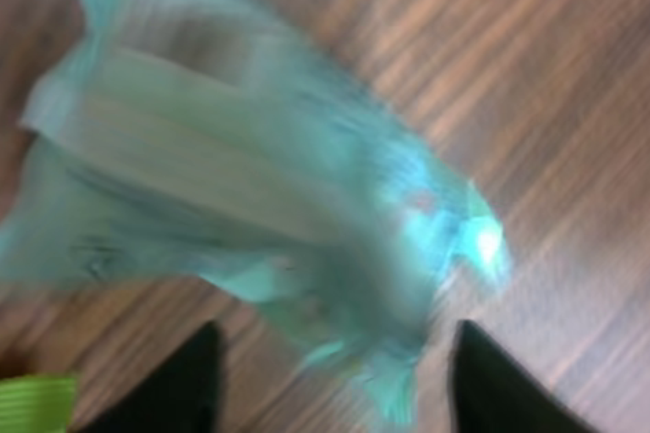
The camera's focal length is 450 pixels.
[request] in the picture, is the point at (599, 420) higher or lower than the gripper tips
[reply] lower
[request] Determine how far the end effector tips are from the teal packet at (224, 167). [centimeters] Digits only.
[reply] 5.3
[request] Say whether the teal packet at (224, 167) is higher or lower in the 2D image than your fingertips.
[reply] higher
